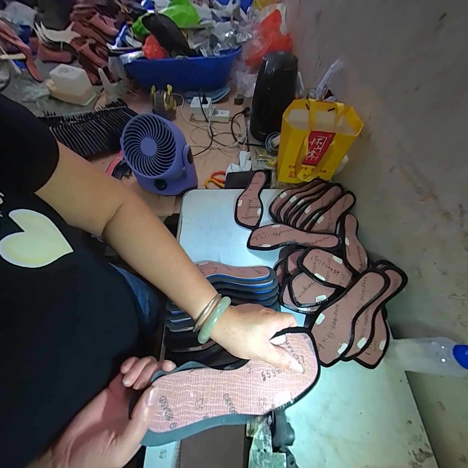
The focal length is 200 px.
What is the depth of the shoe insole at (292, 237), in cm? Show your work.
Endpoints: (247, 240), (339, 238)
True size: about 23.9 cm
Size in pixels = sqrt((339 - 247)^2 + (240 - 238)^2) = 92 px
Depth = focal length * true size / size in pixels = 200 * 23.9 / 92 = 52.0 cm
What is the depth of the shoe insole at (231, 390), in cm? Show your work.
Endpoints: (153, 415), (319, 360)
True size: about 22.5 cm
Size in pixels = sqrt((319 - 153)^2 + (415 - 360)^2) = 175 px
Depth = focal length * true size / size in pixels = 200 * 22.5 / 175 = 25.7 cm
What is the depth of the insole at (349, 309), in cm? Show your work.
Endpoints: (381, 271), (324, 366)
True size: about 23.5 cm
Size in pixels = sqrt((381 - 324)^2 + (366 - 271)^2) = 111 px
Depth = focal length * true size / size in pixels = 200 * 23.5 / 111 = 42.3 cm
